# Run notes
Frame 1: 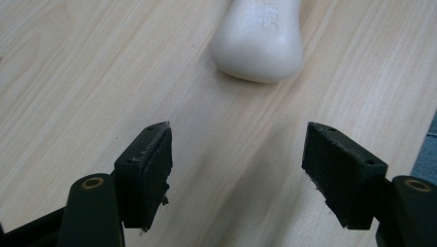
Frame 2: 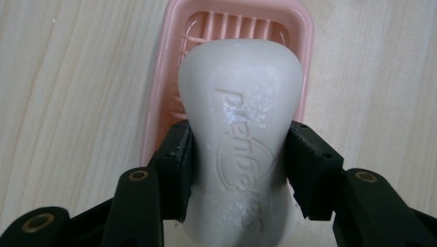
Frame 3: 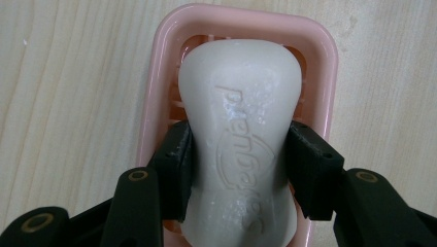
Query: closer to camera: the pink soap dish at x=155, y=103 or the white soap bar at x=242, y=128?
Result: The white soap bar
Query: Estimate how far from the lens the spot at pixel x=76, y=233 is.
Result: 6.0cm
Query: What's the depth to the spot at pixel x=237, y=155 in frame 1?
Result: 13.4cm
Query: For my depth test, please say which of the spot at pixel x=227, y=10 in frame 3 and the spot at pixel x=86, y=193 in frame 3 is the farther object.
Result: The spot at pixel x=86, y=193 in frame 3
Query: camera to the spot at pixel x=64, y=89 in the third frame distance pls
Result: 13.5cm
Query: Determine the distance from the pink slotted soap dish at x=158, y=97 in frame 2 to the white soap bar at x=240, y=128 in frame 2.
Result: 6.6cm
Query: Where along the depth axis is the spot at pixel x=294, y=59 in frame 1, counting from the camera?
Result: 11.9cm
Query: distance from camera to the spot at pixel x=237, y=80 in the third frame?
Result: 7.6cm
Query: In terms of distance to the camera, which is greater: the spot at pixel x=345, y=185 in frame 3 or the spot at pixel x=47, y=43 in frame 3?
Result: The spot at pixel x=47, y=43 in frame 3
